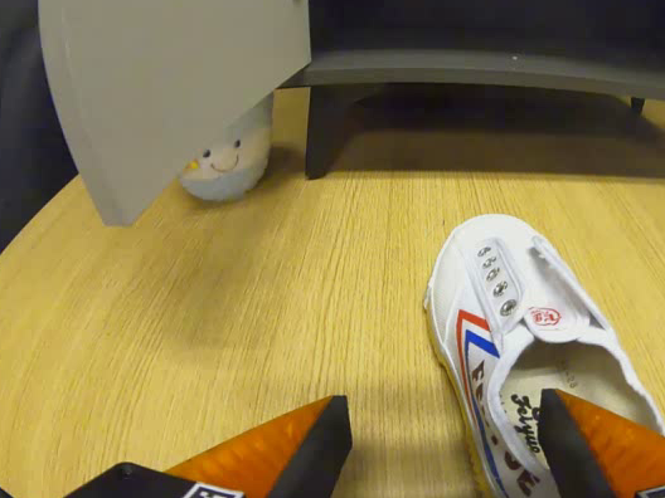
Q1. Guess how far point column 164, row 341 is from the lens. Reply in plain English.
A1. Looking through the camera, point column 164, row 341 is about 26.6 centimeters away.

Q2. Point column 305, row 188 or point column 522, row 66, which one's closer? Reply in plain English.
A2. Checking point column 522, row 66 against point column 305, row 188, the one with less depth is point column 522, row 66.

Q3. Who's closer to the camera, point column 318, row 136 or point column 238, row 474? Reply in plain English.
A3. Weighing point column 318, row 136 against point column 238, row 474 for camera distance, the nearer is point column 238, row 474.

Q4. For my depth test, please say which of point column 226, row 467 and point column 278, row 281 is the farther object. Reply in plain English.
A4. Comparing point column 278, row 281 and point column 226, row 467, the more distant object is point column 278, row 281.

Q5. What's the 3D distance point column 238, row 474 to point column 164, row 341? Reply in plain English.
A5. The actual distance between point column 238, row 474 and point column 164, row 341 is close to 19.0 centimeters.

